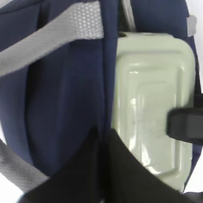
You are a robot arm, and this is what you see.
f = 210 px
Input: Can you tell if the surface at (117, 176) is closer to the camera than the surface at (199, 19)?
Output: Yes
Input: What is the direct line distance between the surface at (117, 176) and the surface at (61, 190)? (Unit: inches) Digits only.
Output: 0.8
Input: Determine whether the surface at (121, 174) is positioned at a distance of less than 4 inches from the camera.
Output: Yes
Input: Range to the surface at (171, 189)? (Unit: inches) Digits only.
Output: 2.6
Input: Give the 3D distance separating the surface at (199, 19) and the surface at (88, 165). (Unit: inches) Digits only.
Output: 16.0
Input: Looking at this photo, what's the depth of the surface at (133, 184)? (Unit: inches) Digits only.
Output: 2.6
Input: distance from camera to the surface at (61, 190)? (Unit: inches) Digits only.
Output: 2.4
